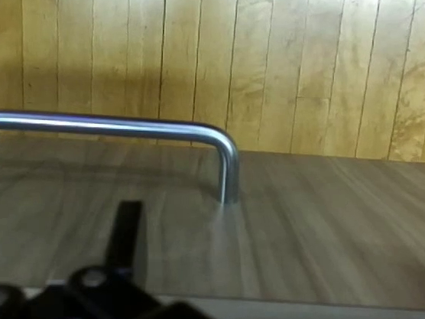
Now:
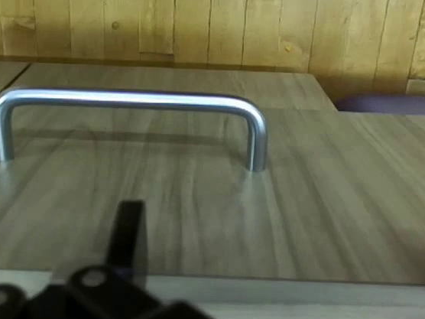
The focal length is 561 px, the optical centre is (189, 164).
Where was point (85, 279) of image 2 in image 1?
on the gripper
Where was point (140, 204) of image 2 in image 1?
on the gripper
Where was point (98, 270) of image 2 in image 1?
on the gripper
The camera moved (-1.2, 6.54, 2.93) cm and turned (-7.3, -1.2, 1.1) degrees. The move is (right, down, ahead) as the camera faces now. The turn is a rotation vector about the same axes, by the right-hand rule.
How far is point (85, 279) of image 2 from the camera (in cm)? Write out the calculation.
Match in image 1: it moves with the camera, so can't triangulate
Estimated depth ≈ 11.5 cm
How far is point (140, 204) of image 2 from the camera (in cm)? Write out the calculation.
Match in image 1: it moves with the camera, so can't triangulate
Estimated depth ≈ 15.3 cm
